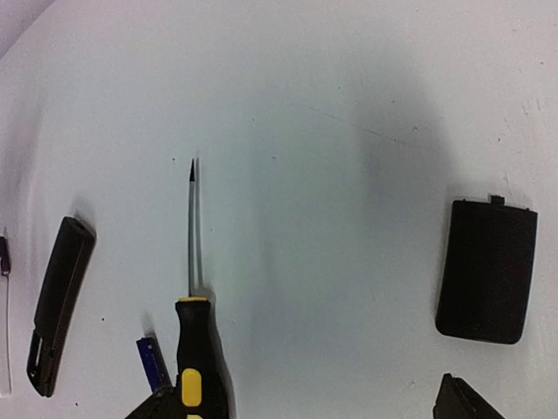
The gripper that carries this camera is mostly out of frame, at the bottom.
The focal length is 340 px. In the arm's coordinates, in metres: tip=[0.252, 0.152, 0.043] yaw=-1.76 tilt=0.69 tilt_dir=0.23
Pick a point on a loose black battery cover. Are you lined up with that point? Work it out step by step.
Loose black battery cover: at (487, 272)
Where the gripper would land if lowered vertically: (344, 368)
Offset right in the image ≈ 0.062 m
Offset up in the image ≈ 0.039 m
Image right, in the arm's axes = (cos(yaw), sin(yaw)) = (cos(-1.76), sin(-1.76)) = (-0.188, -0.982)
Image up, in the arm's axes = (-sin(yaw), cos(yaw)) = (0.982, -0.188)
Move = offset right × image right + offset up × image up = 0.062 × (-0.188, -0.982) + 0.039 × (0.982, -0.188) = (0.027, -0.068) m
Goal = tip + move = (0.252, 0.152) + (0.027, -0.068) = (0.279, 0.084) m
Length of the move = √(0.027² + (-0.068)²) = 0.073 m
Lined up (within 0.02 m)? 0.073 ≥ 0.02, so no
